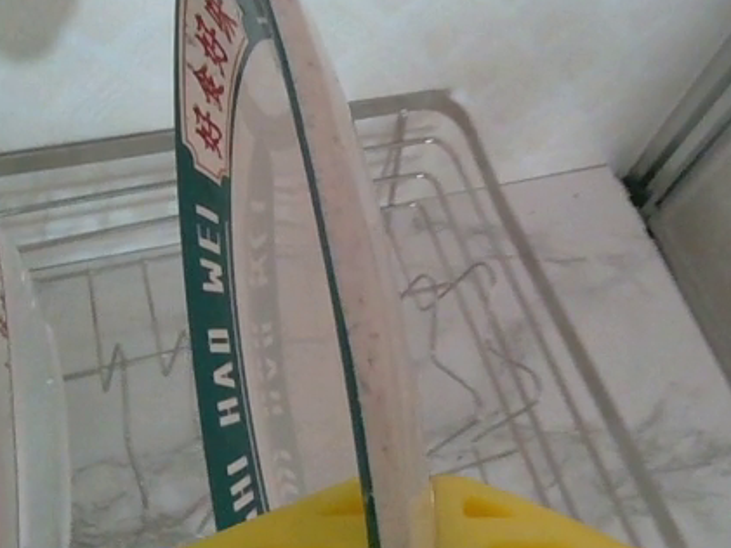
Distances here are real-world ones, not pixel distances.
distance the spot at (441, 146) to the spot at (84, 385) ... 25.1cm
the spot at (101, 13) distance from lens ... 27.5cm
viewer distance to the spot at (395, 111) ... 38.4cm
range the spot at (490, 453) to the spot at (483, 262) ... 12.9cm
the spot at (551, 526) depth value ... 7.5cm
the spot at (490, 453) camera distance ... 40.7cm
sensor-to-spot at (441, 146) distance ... 42.0cm
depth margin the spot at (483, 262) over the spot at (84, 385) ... 6.9cm
